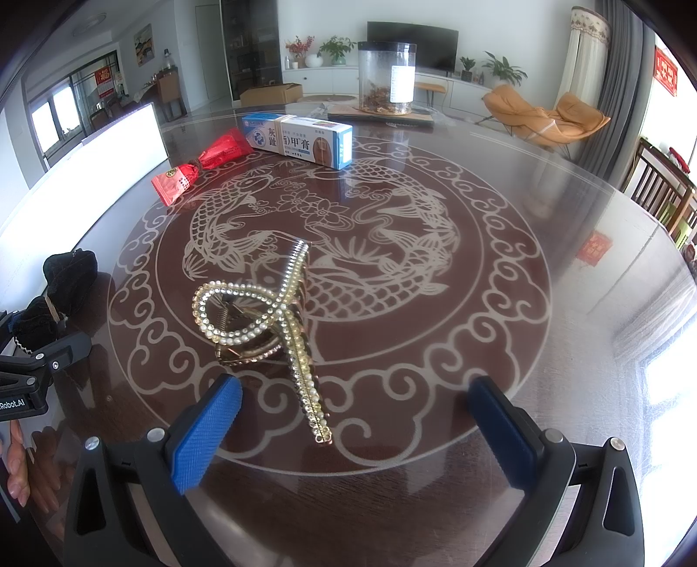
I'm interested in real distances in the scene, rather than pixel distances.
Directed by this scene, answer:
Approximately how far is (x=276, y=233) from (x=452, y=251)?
0.122 m

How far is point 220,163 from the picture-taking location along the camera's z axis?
9.85 inches

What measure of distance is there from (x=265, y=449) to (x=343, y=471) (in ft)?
0.115

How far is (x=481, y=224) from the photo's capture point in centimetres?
18.8

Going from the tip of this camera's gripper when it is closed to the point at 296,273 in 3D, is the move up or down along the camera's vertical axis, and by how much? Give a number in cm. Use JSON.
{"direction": "up", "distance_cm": 4.9}

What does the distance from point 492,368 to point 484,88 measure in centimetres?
279.0

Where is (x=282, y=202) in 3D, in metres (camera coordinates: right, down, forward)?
(-0.057, -0.078, 0.202)

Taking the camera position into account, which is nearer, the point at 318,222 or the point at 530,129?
the point at 318,222

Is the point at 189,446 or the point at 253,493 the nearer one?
the point at 189,446

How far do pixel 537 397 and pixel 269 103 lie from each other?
10.056ft

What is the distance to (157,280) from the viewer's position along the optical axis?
0.156 meters

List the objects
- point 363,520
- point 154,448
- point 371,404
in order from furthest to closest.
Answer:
point 371,404
point 363,520
point 154,448

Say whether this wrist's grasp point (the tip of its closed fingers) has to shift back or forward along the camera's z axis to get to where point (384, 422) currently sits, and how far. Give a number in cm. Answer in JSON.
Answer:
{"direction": "back", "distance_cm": 2.2}

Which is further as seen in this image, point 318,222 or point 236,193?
point 236,193

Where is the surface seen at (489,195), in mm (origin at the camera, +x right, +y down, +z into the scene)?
(130, -99, 217)

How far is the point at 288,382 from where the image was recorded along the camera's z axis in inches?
4.65

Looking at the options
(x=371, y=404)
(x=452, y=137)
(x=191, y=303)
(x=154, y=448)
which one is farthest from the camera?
(x=452, y=137)

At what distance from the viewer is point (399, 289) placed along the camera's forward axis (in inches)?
5.89

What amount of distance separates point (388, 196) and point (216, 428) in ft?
0.647

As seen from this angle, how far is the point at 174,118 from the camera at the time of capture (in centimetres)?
278.1

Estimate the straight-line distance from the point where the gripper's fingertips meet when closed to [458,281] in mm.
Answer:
82

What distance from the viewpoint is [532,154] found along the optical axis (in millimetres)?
313

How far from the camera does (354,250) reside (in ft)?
0.551

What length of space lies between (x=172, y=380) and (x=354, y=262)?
0.127 metres

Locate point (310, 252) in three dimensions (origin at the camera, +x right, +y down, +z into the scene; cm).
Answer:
(-2.7, -3.0, 16.7)

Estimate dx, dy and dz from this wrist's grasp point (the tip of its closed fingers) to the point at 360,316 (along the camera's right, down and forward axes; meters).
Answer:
(0.003, -0.028, 0.010)

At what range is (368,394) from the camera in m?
0.115
